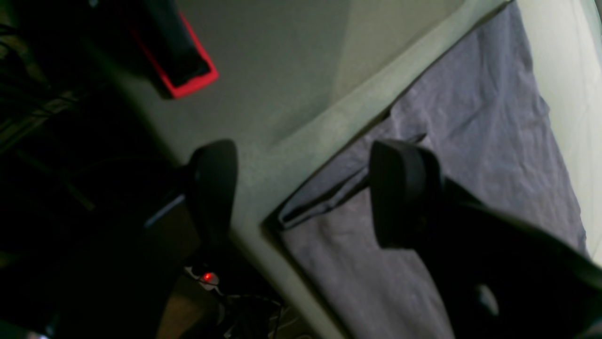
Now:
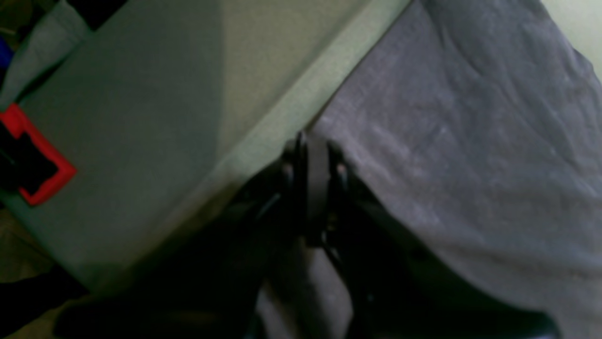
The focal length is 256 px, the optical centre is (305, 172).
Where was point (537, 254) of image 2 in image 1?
hidden
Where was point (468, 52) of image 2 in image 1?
[492, 77]
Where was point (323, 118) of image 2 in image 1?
[412, 90]
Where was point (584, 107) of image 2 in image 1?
[534, 134]
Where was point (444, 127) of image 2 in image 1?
[472, 122]
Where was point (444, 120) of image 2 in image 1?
[473, 117]
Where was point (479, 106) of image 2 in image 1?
[491, 115]
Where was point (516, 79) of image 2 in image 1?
[510, 104]
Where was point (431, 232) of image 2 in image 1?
hidden
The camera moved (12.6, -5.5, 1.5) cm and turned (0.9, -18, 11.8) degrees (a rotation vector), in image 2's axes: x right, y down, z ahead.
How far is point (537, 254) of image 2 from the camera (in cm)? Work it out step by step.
In image 1: hidden, so can't triangulate
Depth by eye ≈ 18.2 cm
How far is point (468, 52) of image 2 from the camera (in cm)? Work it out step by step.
In image 1: (492, 77)
Lens distortion: small
Without the rotation = (492, 77) rotated by (-0.9, 18, -11.8) degrees = (619, -9)
Parallax in x = 619 - 468 = 151 px
Pixels from centre = 619 - 305 = 314 px
Depth = (focal length * move right - pixels from centre * move ahead) / parallax = (256 * 12.6 - 314 * 1.5) / 151 = (3225.6 - 471) / 151 = 2754.6 / 151 = 18.2 cm
